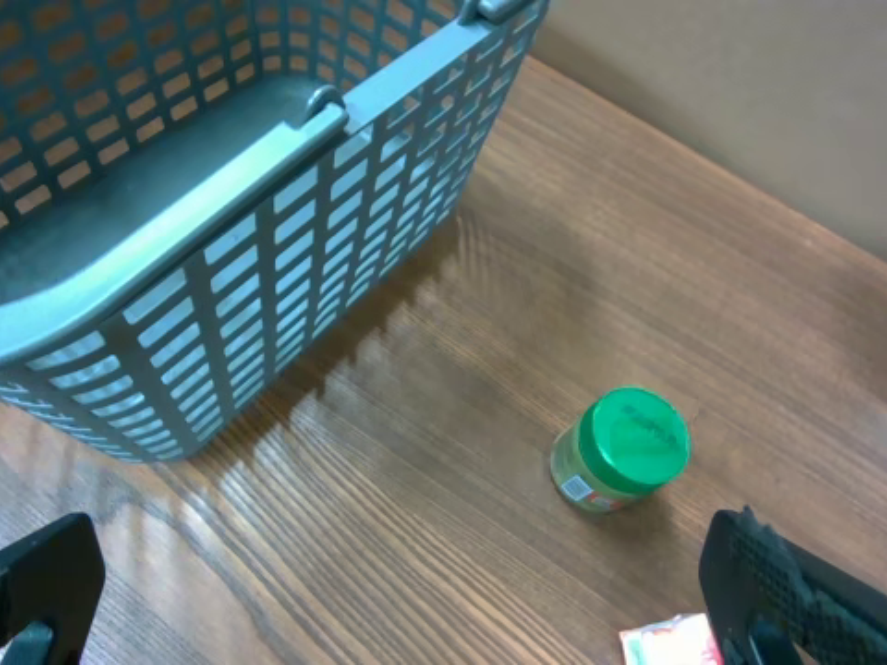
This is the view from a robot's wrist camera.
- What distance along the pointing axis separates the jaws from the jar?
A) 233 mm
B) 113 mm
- A)
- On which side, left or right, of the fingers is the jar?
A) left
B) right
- B)
